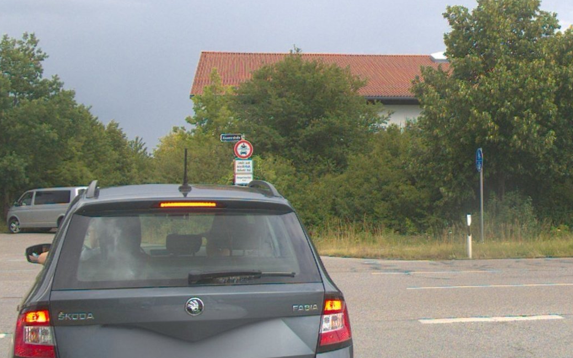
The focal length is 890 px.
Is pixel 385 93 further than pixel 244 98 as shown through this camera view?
Yes

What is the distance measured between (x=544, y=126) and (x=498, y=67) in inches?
94.6

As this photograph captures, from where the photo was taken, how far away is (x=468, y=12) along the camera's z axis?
30894 mm

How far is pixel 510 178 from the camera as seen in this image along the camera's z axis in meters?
35.3

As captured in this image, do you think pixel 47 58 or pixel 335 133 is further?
pixel 47 58

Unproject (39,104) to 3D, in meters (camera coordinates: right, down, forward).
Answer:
(-11.36, -3.30, 43.00)

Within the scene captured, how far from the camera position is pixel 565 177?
29900 mm

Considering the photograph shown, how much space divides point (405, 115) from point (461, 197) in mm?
17084

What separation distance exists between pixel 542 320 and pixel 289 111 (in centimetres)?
2686

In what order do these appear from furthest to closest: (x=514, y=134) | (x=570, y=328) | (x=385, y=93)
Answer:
1. (x=385, y=93)
2. (x=514, y=134)
3. (x=570, y=328)

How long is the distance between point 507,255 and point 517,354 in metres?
13.7

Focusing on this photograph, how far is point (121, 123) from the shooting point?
77.1 meters

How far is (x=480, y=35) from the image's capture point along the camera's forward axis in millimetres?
29972

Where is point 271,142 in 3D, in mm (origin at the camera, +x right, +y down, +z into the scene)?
(-579, -1371, 35565)

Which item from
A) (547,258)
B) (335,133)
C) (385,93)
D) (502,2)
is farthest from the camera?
(385,93)

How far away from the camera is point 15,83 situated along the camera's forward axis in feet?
148

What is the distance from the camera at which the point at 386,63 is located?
56.5 m

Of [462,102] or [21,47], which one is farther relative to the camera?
[21,47]

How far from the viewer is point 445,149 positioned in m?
29.3

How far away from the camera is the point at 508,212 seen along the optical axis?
28.5 meters

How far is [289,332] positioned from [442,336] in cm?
516

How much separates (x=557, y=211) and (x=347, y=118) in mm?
9005

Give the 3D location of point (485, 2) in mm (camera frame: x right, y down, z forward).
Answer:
(6735, -5725, 29709)
